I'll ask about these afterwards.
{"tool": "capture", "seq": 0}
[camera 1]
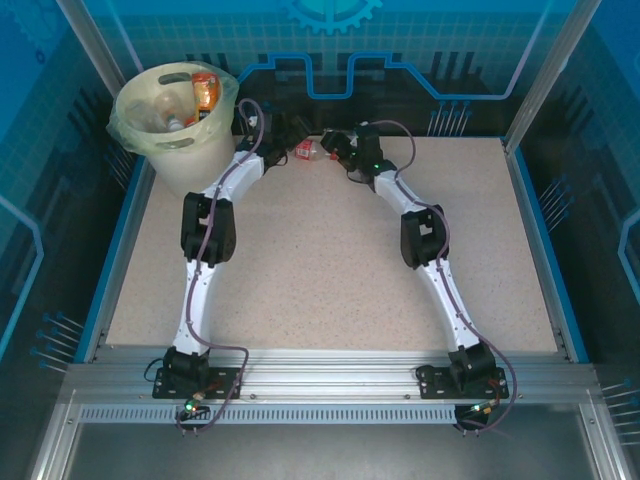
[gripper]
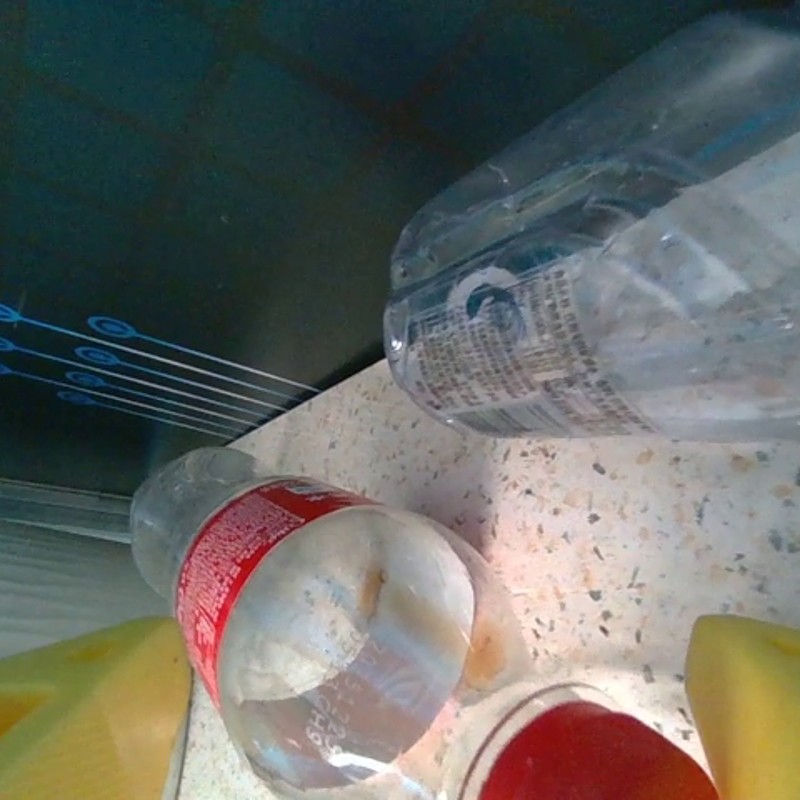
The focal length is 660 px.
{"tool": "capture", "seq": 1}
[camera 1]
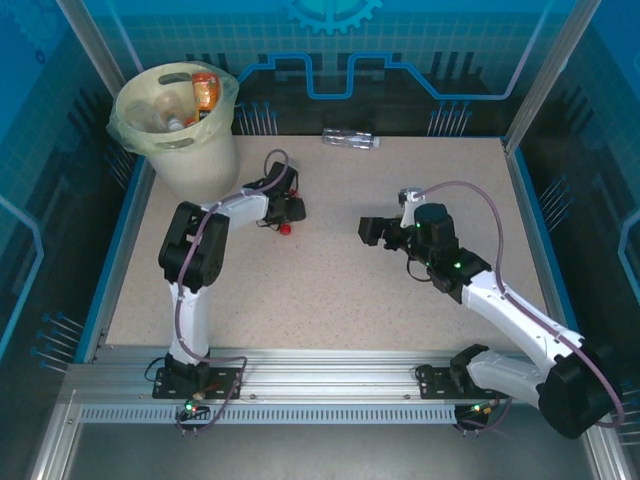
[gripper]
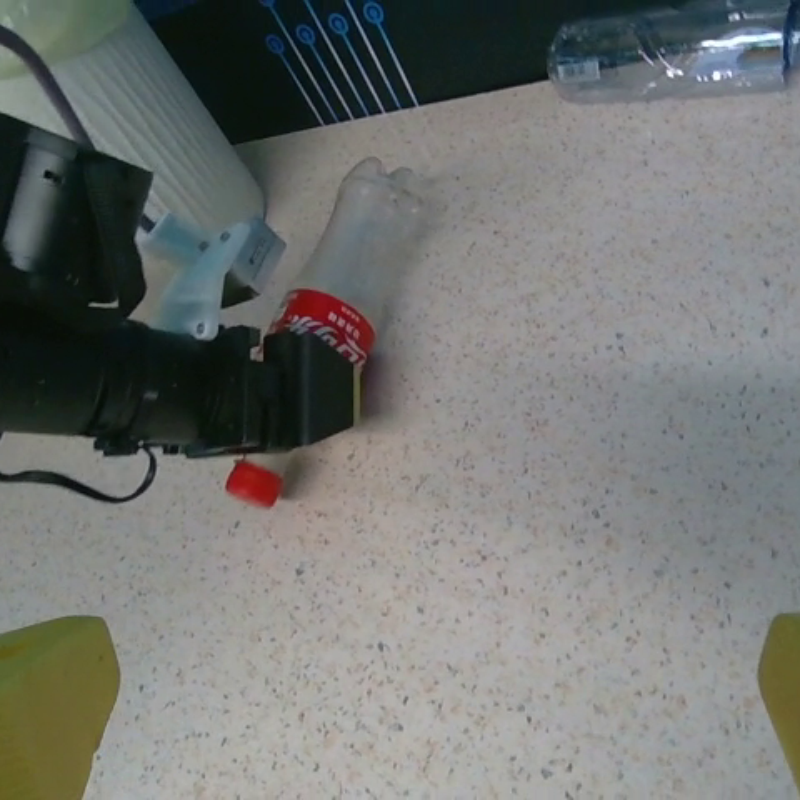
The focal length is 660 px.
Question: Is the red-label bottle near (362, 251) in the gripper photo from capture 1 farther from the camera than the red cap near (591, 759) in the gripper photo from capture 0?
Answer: yep

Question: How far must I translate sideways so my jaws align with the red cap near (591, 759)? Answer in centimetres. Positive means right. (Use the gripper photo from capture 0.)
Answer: 1.8

